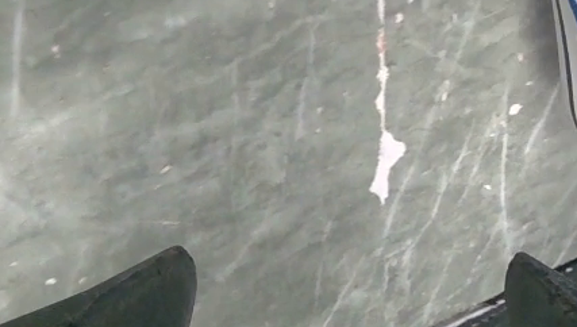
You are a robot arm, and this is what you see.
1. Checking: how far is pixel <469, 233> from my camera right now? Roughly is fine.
approximately 33 cm
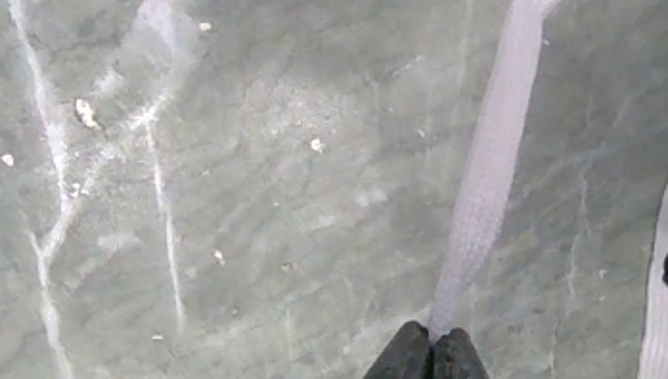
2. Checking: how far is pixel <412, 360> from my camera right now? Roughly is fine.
approximately 12 cm
